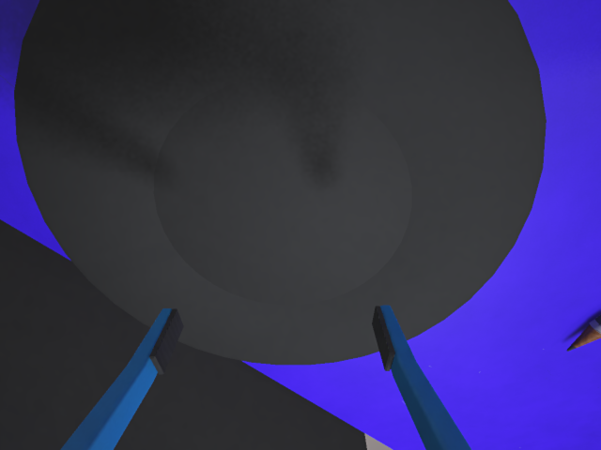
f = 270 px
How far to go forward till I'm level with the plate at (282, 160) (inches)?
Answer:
2.8
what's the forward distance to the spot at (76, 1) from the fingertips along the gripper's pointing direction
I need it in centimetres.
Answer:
6.0
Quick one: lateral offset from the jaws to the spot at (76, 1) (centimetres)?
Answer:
7.4 left
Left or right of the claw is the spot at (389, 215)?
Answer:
right
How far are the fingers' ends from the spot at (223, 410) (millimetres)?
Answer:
447
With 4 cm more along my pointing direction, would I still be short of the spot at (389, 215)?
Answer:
yes
